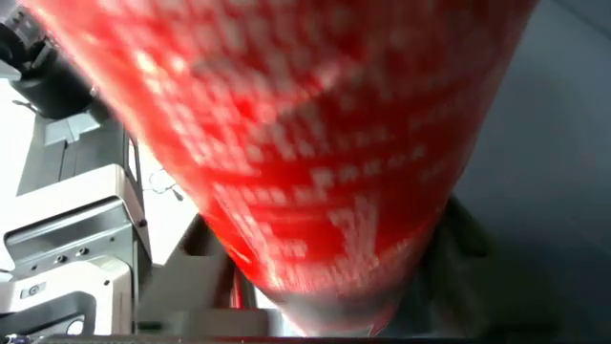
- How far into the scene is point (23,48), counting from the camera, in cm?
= 37.8
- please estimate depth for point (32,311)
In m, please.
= 0.313
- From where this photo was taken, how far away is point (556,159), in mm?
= 199
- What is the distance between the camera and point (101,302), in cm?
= 30.4
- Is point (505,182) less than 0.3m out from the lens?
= Yes.
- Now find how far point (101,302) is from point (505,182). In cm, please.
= 36.4
